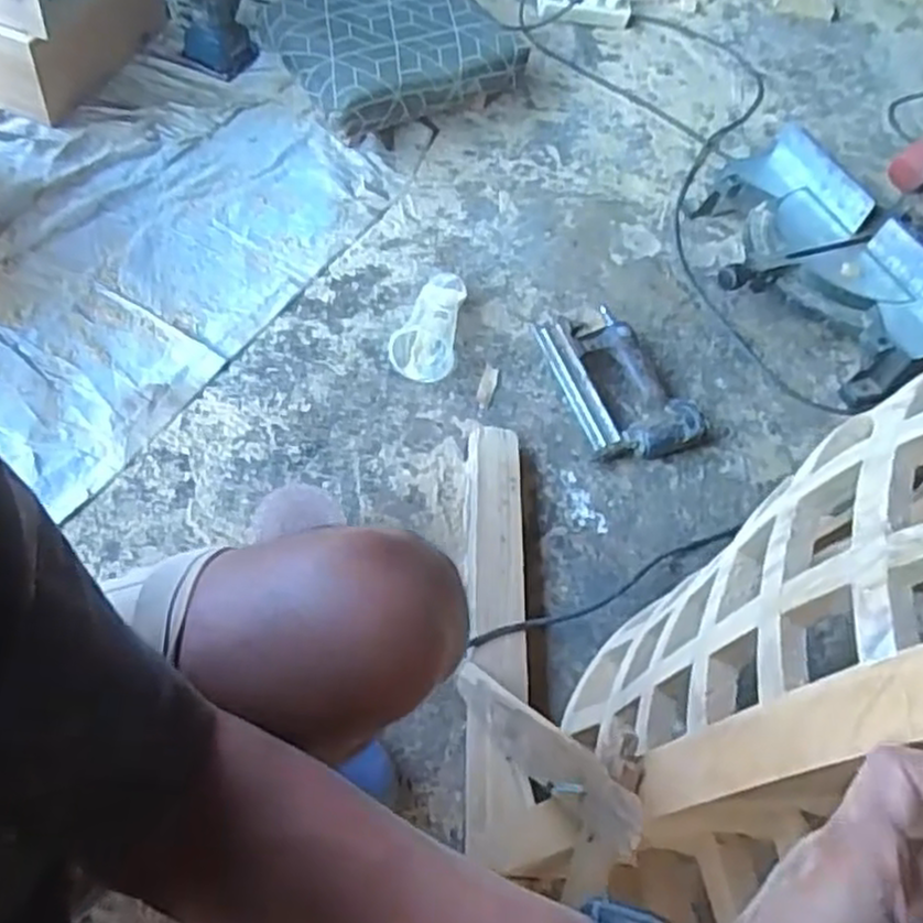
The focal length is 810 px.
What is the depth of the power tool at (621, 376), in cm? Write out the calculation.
Edges: (602, 308), (675, 455)
Real size across the line of sight: about 22.6 cm
Apparent size = sqrt((675 - 602)^2 + (455 - 308)^2) = 164 px
Distance from the camera = focal length * real size / apparent size = 810 * 22.6 / 164 = 111.6 cm
